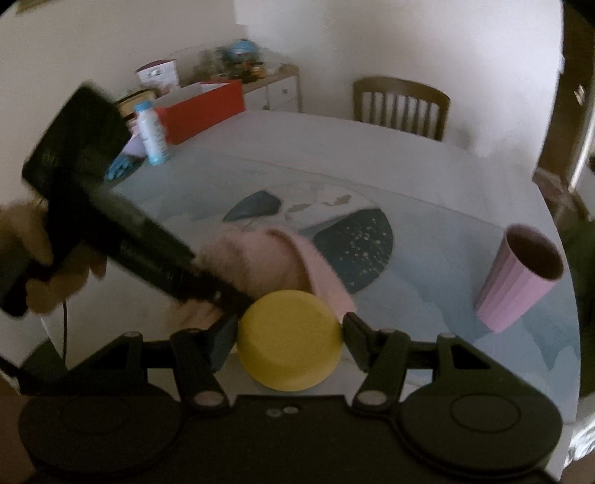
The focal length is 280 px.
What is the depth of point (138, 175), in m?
0.558
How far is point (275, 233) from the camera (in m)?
0.209
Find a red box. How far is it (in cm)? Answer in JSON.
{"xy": [195, 115], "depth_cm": 65.5}
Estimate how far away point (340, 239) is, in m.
0.362
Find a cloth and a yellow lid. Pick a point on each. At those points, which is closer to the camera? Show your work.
Cloth: pixel (263, 261), depth ≈ 19.5 cm
Yellow lid: pixel (290, 337), depth ≈ 12.5 cm
Compare the depths: 12.5 < 19.5
Closer to the camera: yellow lid
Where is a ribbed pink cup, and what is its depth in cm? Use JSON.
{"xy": [525, 273], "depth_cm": 17.7}
